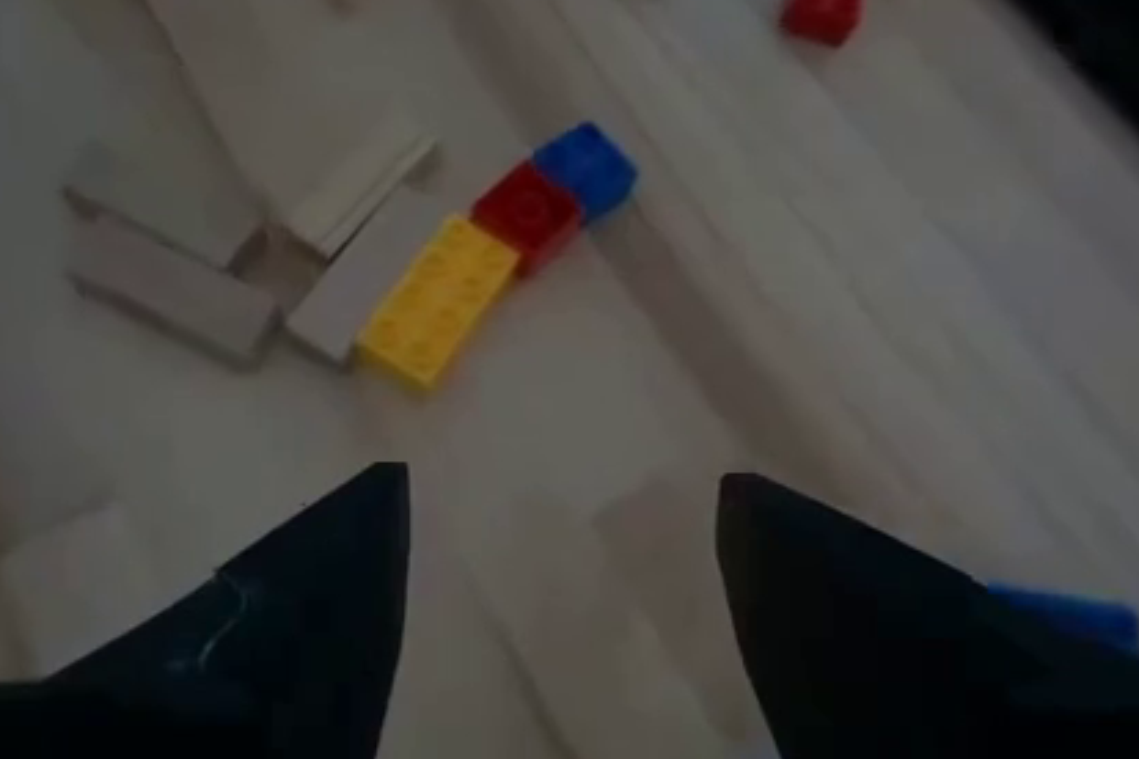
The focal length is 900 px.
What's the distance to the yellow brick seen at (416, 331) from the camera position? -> The camera is 32.1 cm from the yellow brick seen at (416, 331).
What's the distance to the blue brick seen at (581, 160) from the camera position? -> The camera is 35.7 cm from the blue brick seen at (581, 160).
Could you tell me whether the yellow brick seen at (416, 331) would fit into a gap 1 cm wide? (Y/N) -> N
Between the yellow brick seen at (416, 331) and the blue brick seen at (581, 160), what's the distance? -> 10.0 cm or so.
